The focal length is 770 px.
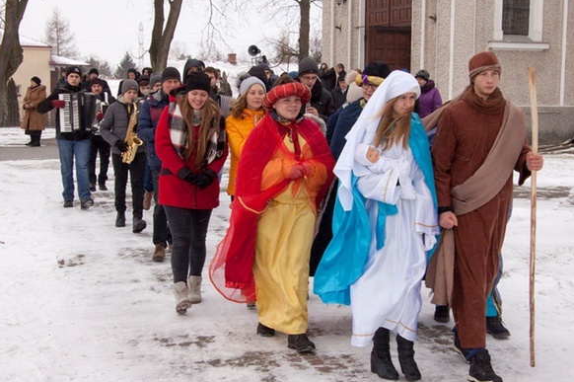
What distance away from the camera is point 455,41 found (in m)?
17.7

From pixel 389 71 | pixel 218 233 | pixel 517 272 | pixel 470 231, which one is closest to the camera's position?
pixel 470 231

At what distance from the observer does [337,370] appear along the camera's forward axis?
4681 millimetres

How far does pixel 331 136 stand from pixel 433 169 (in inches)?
60.6

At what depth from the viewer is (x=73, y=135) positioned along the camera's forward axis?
10.5m

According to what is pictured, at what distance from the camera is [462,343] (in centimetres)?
448

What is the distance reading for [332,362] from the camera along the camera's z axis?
190 inches

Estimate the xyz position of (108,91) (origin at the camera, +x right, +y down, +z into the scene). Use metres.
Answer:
(-3.78, -2.12, 16.42)

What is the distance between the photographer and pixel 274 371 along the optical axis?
467cm

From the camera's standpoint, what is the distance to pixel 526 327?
5443 mm

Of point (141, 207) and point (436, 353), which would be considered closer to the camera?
point (436, 353)

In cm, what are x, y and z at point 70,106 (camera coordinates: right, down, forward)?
(-291, -114, 1040)

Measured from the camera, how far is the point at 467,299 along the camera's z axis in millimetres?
4475

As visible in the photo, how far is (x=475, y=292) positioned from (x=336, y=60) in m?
17.9

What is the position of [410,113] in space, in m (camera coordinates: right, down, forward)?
(0.73, -0.46, 4.55)

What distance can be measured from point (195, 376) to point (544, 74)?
15.4 m

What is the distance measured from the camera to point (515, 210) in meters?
9.69

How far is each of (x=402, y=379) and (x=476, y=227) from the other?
38.9 inches

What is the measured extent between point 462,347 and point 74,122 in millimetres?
7289

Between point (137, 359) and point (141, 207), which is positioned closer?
point (137, 359)

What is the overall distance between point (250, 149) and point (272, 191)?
32 centimetres

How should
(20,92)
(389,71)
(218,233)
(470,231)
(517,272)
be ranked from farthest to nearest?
1. (20,92)
2. (218,233)
3. (517,272)
4. (389,71)
5. (470,231)

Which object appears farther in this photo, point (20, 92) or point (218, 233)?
point (20, 92)
